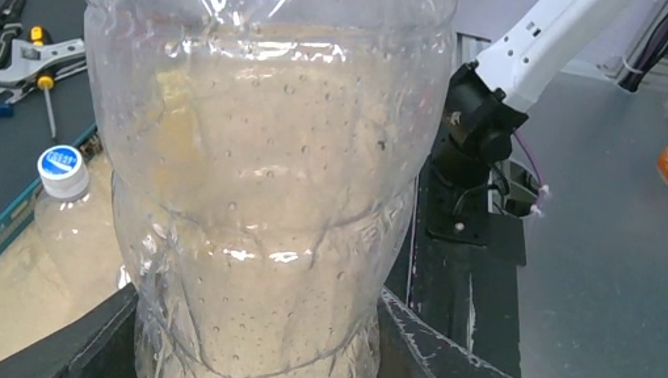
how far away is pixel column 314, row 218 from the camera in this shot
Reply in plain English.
From where the picture was taken, pixel column 314, row 218 is about 10.3 cm away.
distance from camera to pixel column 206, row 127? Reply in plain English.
The range from the camera to pixel column 206, row 127 is 9.4 cm.
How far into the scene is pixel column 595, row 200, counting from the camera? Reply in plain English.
In camera coordinates, pixel column 595, row 200 has a depth of 72.0 cm.
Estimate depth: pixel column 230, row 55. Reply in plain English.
In camera coordinates, pixel column 230, row 55 has a depth of 9.0 cm.
